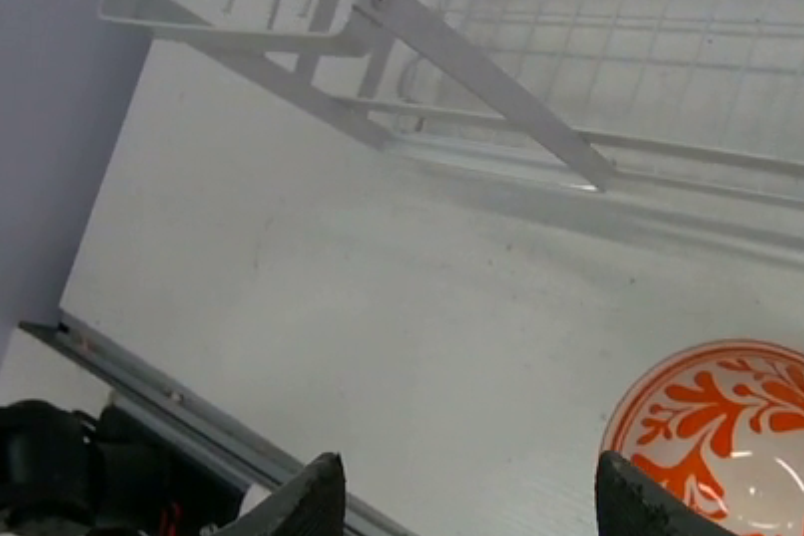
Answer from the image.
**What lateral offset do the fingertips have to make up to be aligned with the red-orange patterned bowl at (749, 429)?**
Measured left/right from the fingertips, the red-orange patterned bowl at (749, 429) sits 12.0 cm right.

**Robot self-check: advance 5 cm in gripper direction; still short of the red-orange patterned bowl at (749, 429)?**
yes

